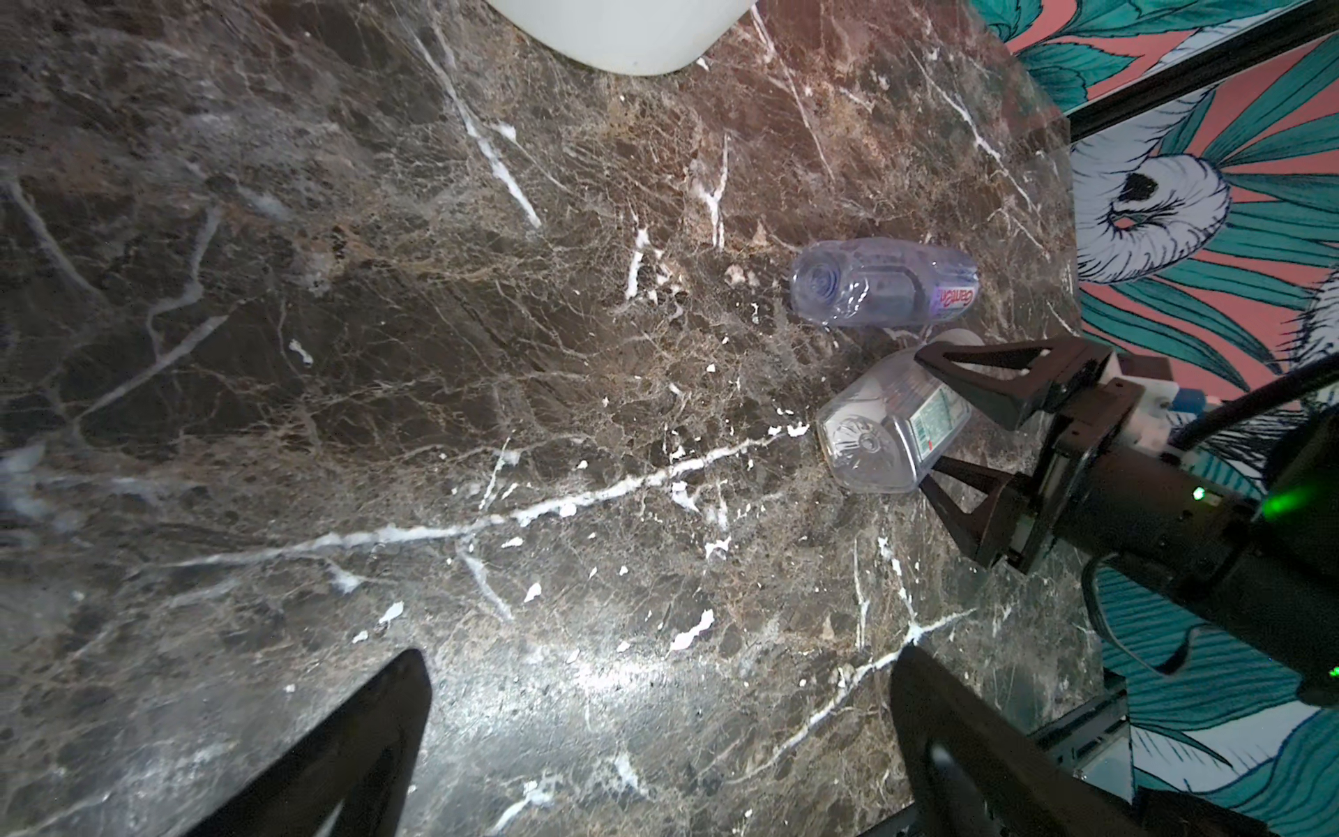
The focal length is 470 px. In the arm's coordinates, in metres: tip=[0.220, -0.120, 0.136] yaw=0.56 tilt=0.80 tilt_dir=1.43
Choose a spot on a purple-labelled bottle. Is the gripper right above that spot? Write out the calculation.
Purple-labelled bottle: at (886, 283)
Where the gripper would land: (484, 566)
Offset right in the picture: about 0.216 m
Offset up in the picture: about 0.141 m
Picture right, in the arm's axes = (cos(yaw), sin(yaw)) = (cos(0.56), sin(0.56)) = (0.847, 0.531)
Picture up, in the arm's axes = (-sin(yaw), cos(yaw)) = (-0.531, 0.847)
Move = offset right * picture right + offset up * picture up = 0.216 * (0.847, 0.531) + 0.141 * (-0.531, 0.847) = (0.108, 0.234) m
New position = tip + move = (0.220, -0.120) + (0.108, 0.234) = (0.328, 0.114) m
Length of the move = sqrt(0.108^2 + 0.234^2) = 0.258 m
Lined up (within 0.02 m)? 0.258 >= 0.02, so no
